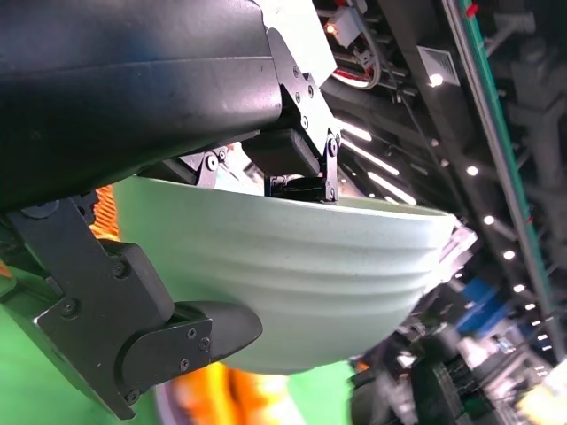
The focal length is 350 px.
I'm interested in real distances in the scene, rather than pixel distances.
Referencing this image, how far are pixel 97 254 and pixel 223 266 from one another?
0.184ft

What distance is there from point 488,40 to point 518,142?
4.568ft

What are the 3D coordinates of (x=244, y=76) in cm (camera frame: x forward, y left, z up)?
(9.9, 1.3, 3.9)

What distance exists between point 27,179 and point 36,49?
24mm

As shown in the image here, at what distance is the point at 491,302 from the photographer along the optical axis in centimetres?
588.6

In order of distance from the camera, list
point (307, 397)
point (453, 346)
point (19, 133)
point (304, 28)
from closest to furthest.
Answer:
point (19, 133) < point (453, 346) < point (307, 397) < point (304, 28)

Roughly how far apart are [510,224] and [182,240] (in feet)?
21.019

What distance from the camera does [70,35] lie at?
66 millimetres

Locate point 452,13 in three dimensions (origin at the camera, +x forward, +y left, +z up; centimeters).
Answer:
(291.9, -139.1, 170.4)

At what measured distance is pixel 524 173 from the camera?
14.513 ft

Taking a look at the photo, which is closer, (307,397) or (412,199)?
(307,397)

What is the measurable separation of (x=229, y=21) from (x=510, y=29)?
3983 mm

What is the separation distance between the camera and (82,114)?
0.069 meters

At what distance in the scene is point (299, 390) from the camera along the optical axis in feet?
1.708

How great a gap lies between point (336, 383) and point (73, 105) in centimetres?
68.5

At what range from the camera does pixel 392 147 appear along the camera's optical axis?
606.5cm

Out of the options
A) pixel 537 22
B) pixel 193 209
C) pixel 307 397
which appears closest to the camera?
pixel 193 209

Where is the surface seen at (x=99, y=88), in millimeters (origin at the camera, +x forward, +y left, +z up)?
(70, 39, 26)

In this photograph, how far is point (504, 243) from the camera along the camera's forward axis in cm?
584.2

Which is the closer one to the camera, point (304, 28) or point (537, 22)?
point (304, 28)

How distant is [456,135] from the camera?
4572 mm

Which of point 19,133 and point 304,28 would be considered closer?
point 19,133

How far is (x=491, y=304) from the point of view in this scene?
231.74 inches
